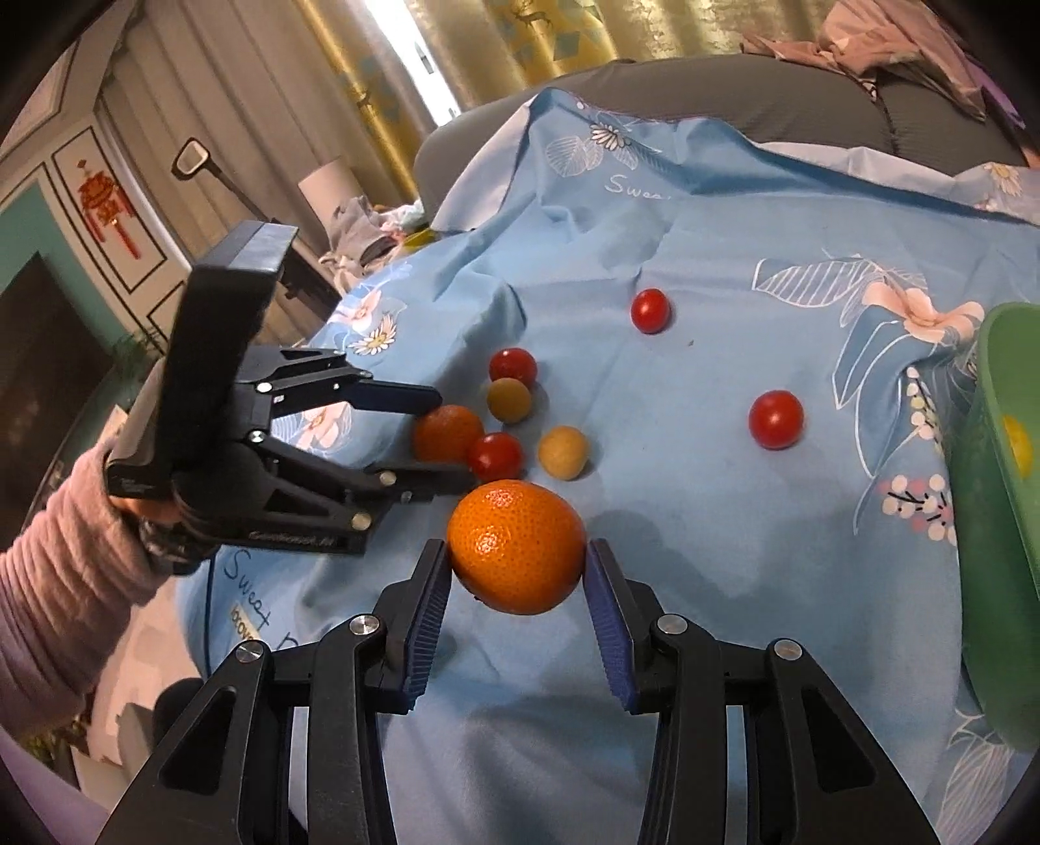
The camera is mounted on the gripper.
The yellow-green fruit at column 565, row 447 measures 2.5 cm across.
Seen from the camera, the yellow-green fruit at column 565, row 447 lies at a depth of 19.3 cm.
